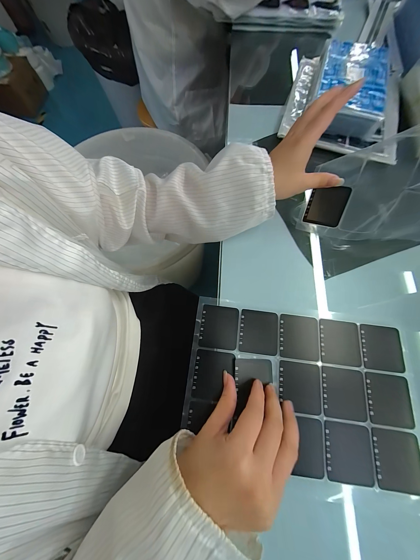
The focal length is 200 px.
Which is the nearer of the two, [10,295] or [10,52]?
[10,295]

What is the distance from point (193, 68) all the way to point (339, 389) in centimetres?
94.3

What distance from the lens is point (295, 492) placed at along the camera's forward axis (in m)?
0.44

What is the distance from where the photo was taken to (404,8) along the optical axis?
0.47 metres

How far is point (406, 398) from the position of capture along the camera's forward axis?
0.24 meters

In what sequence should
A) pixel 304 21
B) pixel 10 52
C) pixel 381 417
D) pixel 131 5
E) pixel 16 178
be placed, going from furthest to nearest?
1. pixel 10 52
2. pixel 131 5
3. pixel 304 21
4. pixel 381 417
5. pixel 16 178

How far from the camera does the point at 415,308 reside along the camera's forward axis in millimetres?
339

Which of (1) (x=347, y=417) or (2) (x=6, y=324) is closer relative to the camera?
(2) (x=6, y=324)

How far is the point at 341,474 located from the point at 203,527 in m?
0.16

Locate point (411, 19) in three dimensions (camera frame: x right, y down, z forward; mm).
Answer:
(463, -599, 451)

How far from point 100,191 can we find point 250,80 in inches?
26.28

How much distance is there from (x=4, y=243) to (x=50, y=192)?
74mm

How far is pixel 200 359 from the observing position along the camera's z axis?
0.25 metres

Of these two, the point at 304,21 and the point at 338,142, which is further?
the point at 304,21

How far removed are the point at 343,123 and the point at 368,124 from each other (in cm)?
3.8

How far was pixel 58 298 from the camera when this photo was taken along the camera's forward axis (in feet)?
0.62

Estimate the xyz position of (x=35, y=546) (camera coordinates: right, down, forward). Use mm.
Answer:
(-150, 229, 169)

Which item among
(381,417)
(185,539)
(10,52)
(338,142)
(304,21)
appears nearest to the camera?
(185,539)

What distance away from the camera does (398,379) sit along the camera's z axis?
0.24 m

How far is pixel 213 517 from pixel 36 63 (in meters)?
2.53

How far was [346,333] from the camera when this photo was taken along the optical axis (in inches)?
10.26

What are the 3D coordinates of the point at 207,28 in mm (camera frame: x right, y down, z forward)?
(-9, -786, 614)

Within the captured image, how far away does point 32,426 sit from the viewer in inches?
6.71
